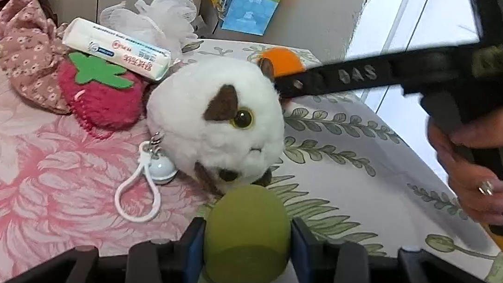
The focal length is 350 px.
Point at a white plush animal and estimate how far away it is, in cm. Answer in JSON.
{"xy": [216, 124], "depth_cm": 16.5}
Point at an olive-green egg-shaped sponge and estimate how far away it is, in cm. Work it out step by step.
Position in the image: (247, 230)
Endpoints: (204, 235), (290, 238)
Apparent size = √((290 - 204)² + (238 - 235)²) = 86 px
Actual size ≈ 3.4 cm
Distance from the camera = focal length · actual size / apparent size = 350 · 3.4 / 86 = 13.8 cm
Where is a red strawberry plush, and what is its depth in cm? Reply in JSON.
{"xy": [99, 96], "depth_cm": 20.5}
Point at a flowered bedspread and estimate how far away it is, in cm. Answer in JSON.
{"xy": [9, 184], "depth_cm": 16.5}
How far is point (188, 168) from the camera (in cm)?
18.4
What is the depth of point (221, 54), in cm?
35.7
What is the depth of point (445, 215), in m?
0.239
